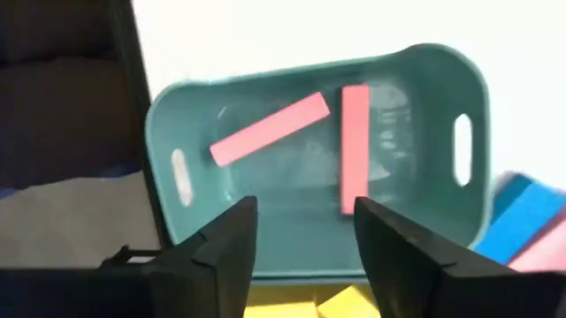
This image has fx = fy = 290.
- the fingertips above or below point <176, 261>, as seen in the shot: above
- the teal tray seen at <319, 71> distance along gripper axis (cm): 6.8
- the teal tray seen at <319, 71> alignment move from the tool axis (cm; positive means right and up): (0.9, 4.5)
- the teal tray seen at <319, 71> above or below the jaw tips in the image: above
